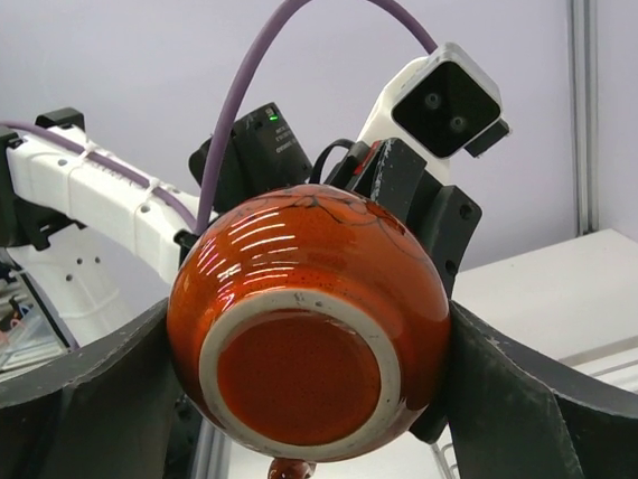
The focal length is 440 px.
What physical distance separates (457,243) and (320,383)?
0.116 meters

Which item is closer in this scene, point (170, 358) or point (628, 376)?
point (170, 358)

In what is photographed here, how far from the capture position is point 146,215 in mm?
342

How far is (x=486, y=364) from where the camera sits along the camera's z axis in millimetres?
102

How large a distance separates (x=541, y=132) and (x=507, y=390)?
80.6 centimetres

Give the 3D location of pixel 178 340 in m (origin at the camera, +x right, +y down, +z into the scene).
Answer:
(-0.038, 0.027, 0.117)

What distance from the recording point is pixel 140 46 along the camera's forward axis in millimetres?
674

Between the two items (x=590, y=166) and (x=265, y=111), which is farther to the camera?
(x=590, y=166)

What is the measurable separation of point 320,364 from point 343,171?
122 mm

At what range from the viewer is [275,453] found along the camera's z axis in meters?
0.119

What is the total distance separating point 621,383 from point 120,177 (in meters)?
0.578

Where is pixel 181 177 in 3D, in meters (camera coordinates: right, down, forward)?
(-0.235, -0.106, 0.758)

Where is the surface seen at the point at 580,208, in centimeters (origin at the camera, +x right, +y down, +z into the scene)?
(50.1, -5.9, 82.8)

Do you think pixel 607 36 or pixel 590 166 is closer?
pixel 607 36

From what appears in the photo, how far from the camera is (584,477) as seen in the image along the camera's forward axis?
6.3 cm

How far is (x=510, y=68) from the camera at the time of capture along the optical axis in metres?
0.730

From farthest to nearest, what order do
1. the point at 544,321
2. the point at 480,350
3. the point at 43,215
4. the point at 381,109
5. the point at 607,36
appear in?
the point at 607,36
the point at 544,321
the point at 43,215
the point at 381,109
the point at 480,350

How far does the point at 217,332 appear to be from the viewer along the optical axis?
10.7 centimetres

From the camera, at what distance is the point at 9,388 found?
0.077 metres

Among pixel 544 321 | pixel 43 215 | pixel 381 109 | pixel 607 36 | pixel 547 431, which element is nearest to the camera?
pixel 547 431

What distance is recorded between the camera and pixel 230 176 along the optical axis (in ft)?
0.873

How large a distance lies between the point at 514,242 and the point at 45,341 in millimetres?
1022

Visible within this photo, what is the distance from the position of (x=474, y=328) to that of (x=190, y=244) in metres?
0.246
